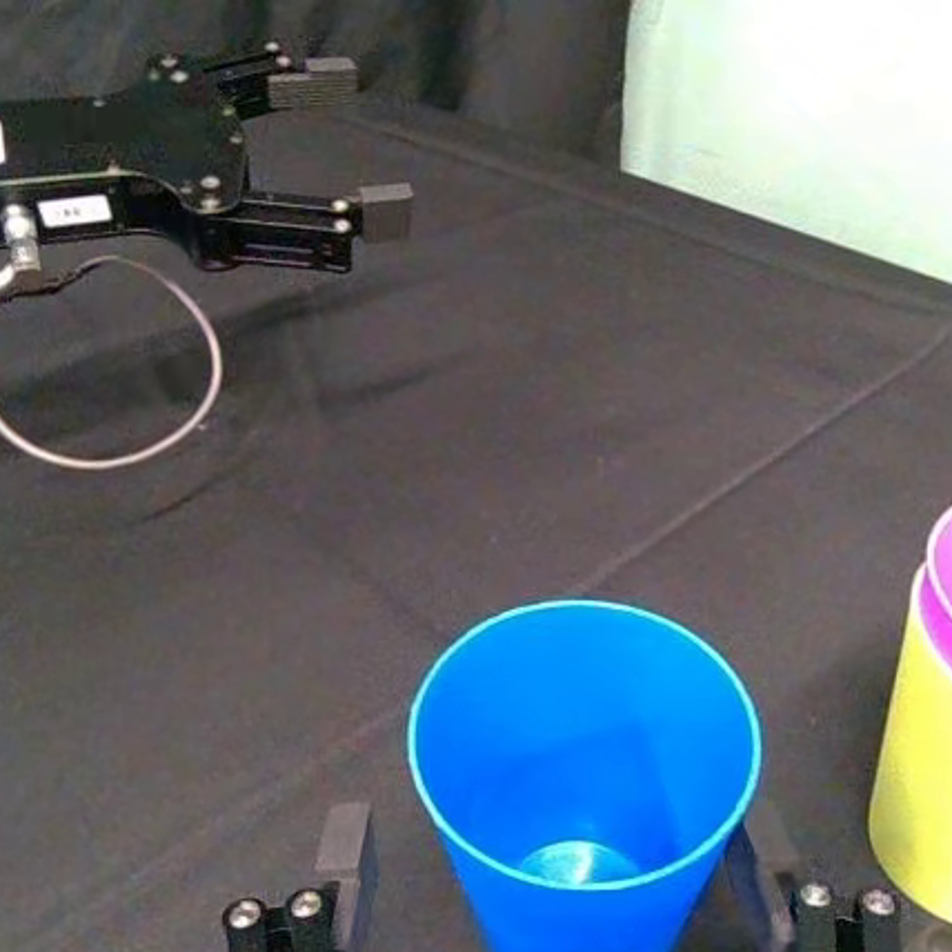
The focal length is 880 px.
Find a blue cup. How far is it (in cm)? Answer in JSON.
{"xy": [583, 739], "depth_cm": 20.6}
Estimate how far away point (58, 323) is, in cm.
46.6
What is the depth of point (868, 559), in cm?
30.6
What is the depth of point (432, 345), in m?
0.43
